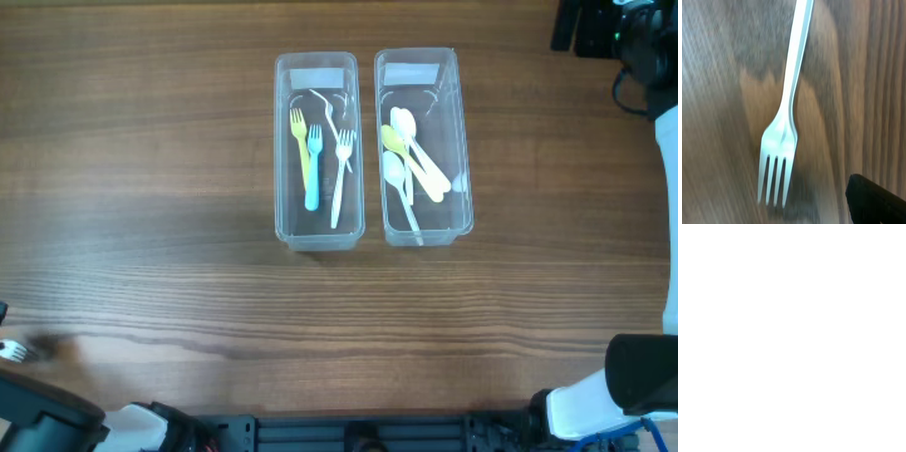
Q: the depth at the white fork @ [789, 112]?
1. 9.0 cm 2. 15.2 cm
A: 2.
Q: Compute the depth of pixel [699, 182] in camera coordinates.
1. 8.0 cm 2. 15.6 cm
A: 2.
Q: If I'm looking through this camera, how far away is pixel [686, 85]?
1. 14.1 cm 2. 28.2 cm
A: 1.
Q: In this image, which is closer: pixel [690, 12] or pixel [797, 195]?
1. pixel [797, 195] 2. pixel [690, 12]
A: 2.
Q: If I drew a straight line from pixel [771, 183] to the white fork @ [789, 112], how long would it be?
1. 1.3 cm 2. 6.1 cm 3. 2.8 cm 4. 0.6 cm
A: 2.
Q: Compute the depth of pixel [771, 183] in camera coordinates.
1. 172.4 cm 2. 35.8 cm 3. 78.6 cm 4. 16.3 cm
A: 4.
Q: How much distance lies between pixel [690, 12] and pixel [879, 210], point to point?
1. 15.6 cm 2. 8.5 cm
A: 1.
Q: Is pixel [849, 19] more than 35 cm from where the picture was taken?
1. No 2. Yes
A: 1.
